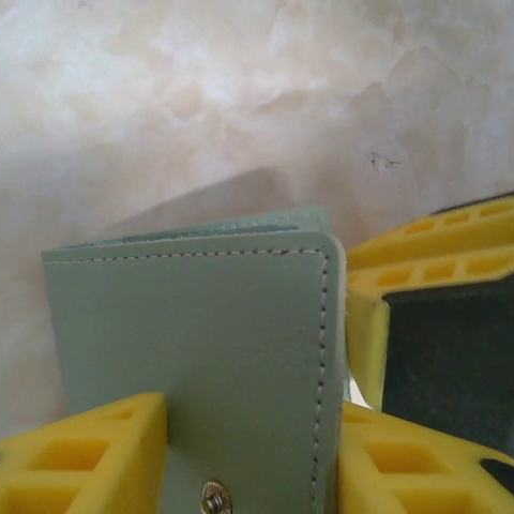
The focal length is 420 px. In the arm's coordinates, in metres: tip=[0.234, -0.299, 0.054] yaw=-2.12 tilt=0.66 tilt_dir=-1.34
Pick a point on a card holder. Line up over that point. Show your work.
Card holder: pixel (199, 321)
Spot straight below the gripper: (237, 414)
Offset right in the image: about -0.013 m
Offset up in the image: about 0.023 m
Image right, in the arm's axes = (cos(yaw), sin(yaw)) = (cos(-2.12), sin(-2.12)) = (-0.522, -0.853)
Image up, in the arm's axes = (-sin(yaw), cos(yaw)) = (0.853, -0.522)
Move = offset right * image right + offset up * image up = -0.013 * (-0.522, -0.853) + 0.023 * (0.853, -0.522) = (0.026, -0.001) m
Target = tip + move = (0.234, -0.299) + (0.026, -0.001) = (0.260, -0.300) m
Length of the move = sqrt(0.026^2 + (-0.001)^2) = 0.026 m
Lined up before the move (within 0.02 m)? 0.026 >= 0.02, so no
